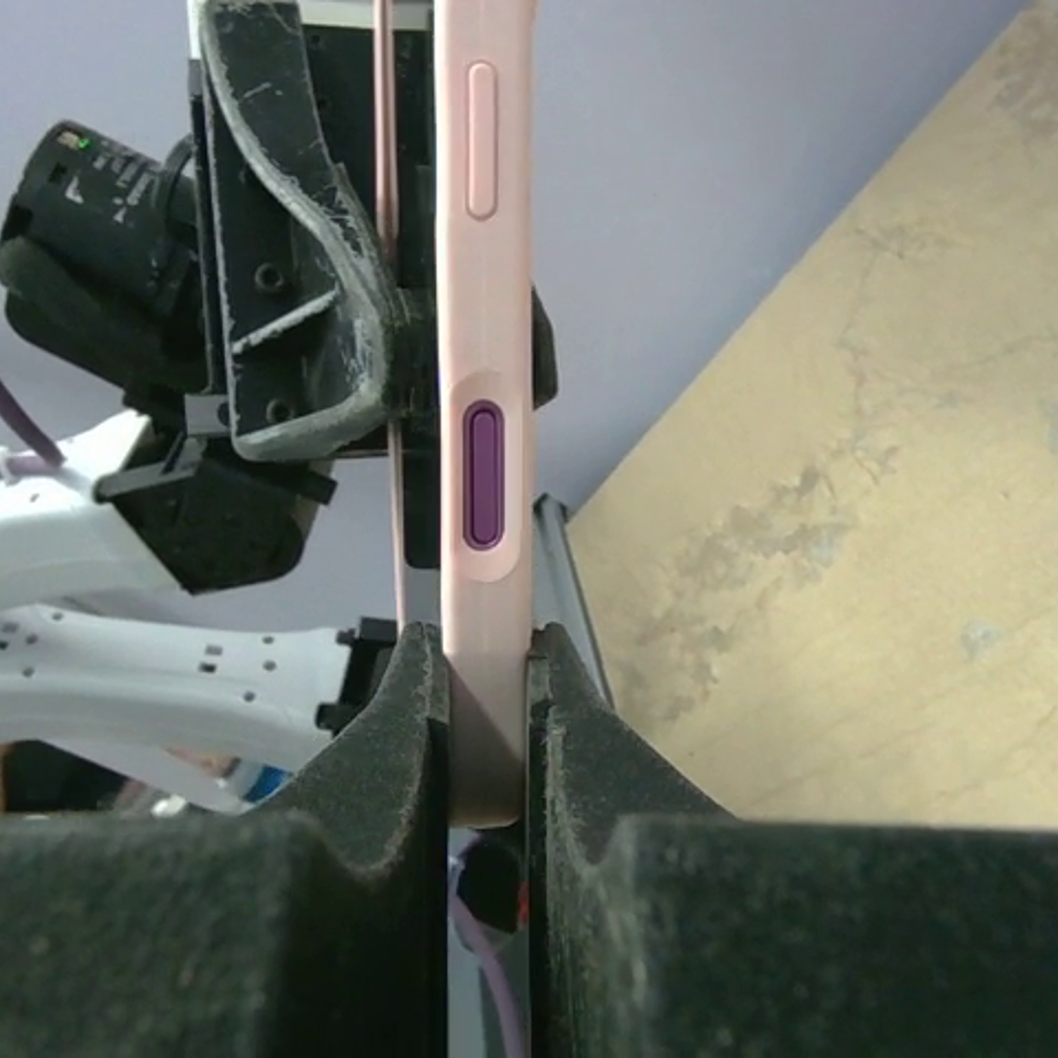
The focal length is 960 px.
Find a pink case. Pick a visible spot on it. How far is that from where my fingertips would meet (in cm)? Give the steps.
Where the fingertips would meet: at (492, 642), depth: about 15.0 cm
Pink case: at (488, 726), depth: about 10.1 cm
Ahead = object depth - fingertip depth = 10.1 - 15.0 = -4.9 cm
Right of the fingertips: about 0.0 cm
Down from the fingertips: about 0.4 cm
Total distance = sqrt(ahead^2 + right^2 + down^2) = sqrt((-4.9)^2 + 0.0^2 + 0.4^2) = 4.9 cm
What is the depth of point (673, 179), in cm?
62.5
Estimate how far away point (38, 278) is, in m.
0.290
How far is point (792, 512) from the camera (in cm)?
50.3
